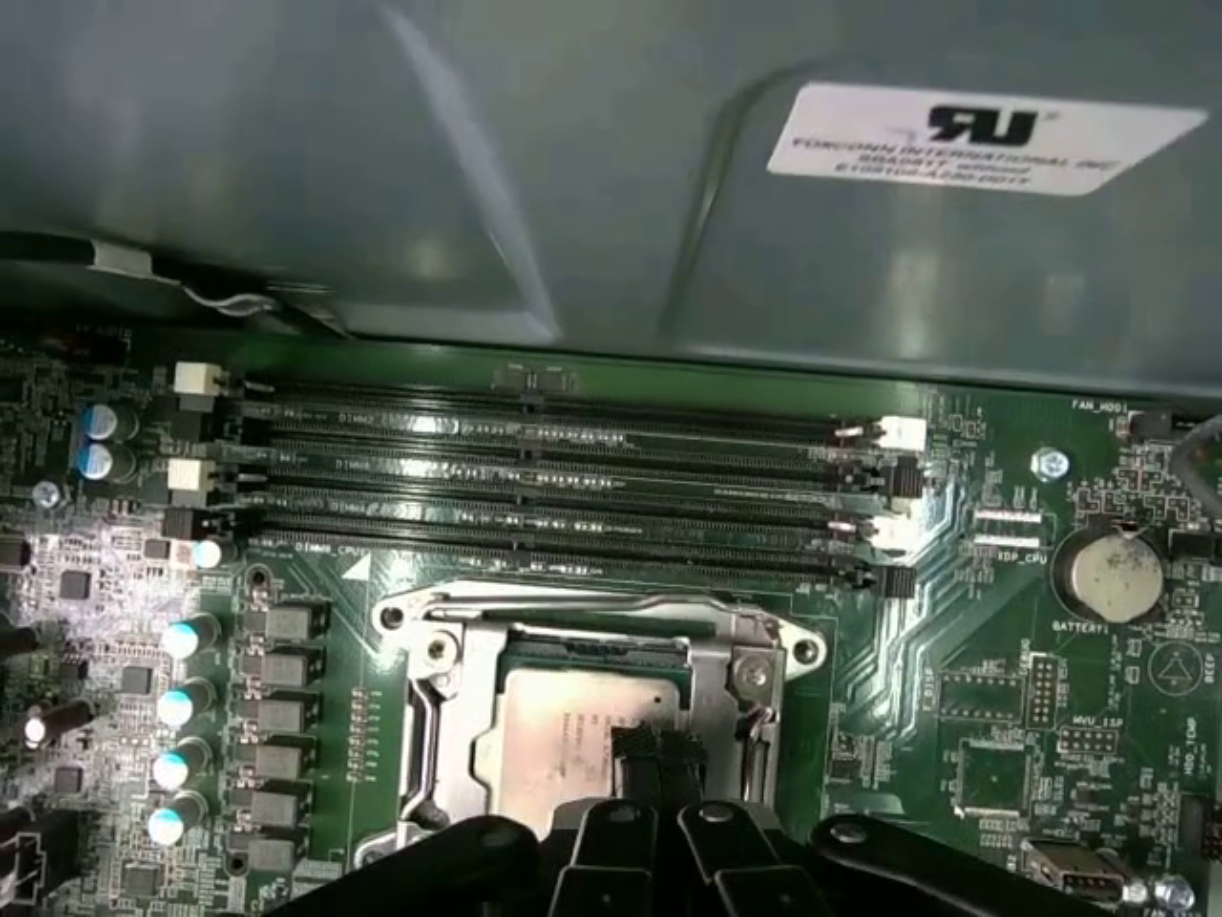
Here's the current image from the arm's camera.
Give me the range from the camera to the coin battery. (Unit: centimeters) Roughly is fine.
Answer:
16 cm or so.
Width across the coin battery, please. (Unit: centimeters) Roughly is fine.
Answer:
Around 2 cm, I'd say.
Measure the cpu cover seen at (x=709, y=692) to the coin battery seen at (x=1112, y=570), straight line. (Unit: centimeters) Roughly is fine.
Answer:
Best guess: 9 cm.
